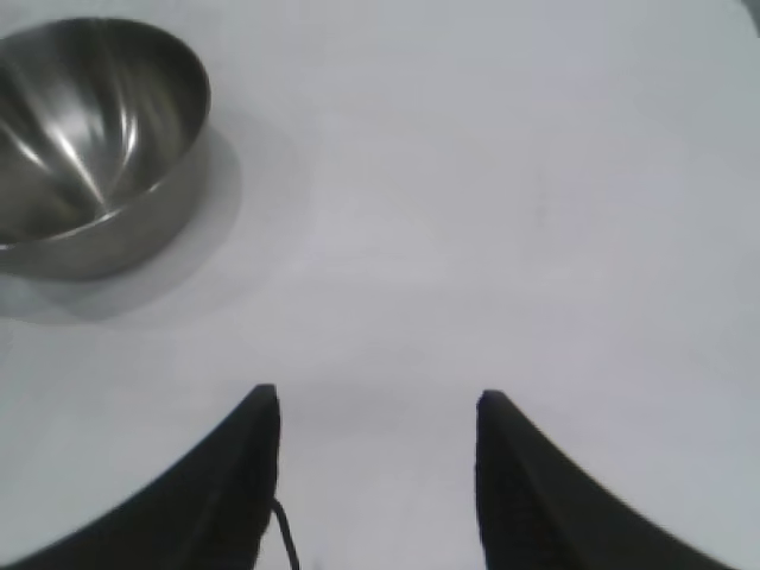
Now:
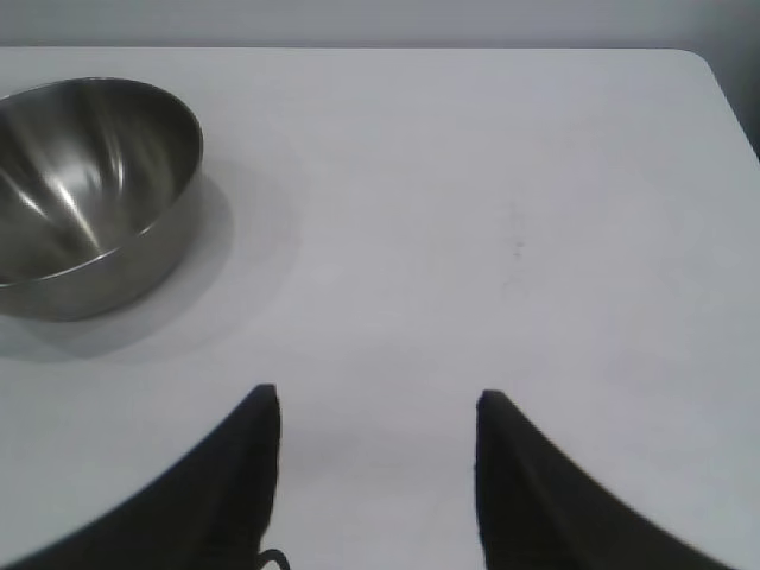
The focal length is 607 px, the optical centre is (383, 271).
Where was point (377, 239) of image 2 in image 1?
[395, 199]
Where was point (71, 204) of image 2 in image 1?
[74, 157]
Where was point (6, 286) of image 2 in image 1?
[7, 248]
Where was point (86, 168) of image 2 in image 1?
[88, 117]
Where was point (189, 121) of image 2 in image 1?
[195, 68]
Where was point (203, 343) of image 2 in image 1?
[215, 307]
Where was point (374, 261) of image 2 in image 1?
[392, 223]
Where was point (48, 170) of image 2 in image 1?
[47, 119]
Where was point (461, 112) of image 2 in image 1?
[485, 60]
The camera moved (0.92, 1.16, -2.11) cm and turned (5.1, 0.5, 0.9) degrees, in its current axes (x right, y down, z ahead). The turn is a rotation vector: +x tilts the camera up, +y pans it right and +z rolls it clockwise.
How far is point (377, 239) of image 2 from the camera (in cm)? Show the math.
Same point in image 1: (395, 199)
Lens distortion: small
With the camera's turn undone = (395, 199) rotated by (-5.1, -0.5, -0.9) degrees = (389, 253)
Parallax in y = 253 - 239 = 14 px
Pixels from centre = 253 - 271 = -18 px
Depth = (focal length * move down - pixels from centre * move ahead) / parallax = (607 * 1.16 - (-18) * (-2.11)) / 14 = (704.12 - 37.98) / 14 = 666.14 / 14 = 47.6 cm
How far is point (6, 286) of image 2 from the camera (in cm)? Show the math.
Same point in image 1: (7, 248)
Lens distortion: small
With the camera's turn undone = (7, 248) rotated by (-5.1, -0.5, -0.9) degrees = (-1, 308)
Parallax in y = 308 - 286 = 22 px
Pixels from centre = 308 - 271 = 37 px
Depth = (focal length * move down - pixels from centre * move ahead) / parallax = (607 * 1.16 - 37 * (-2.11)) / 22 = (704.12 - (-78.07)) / 22 = 782.19 / 22 = 35.6 cm
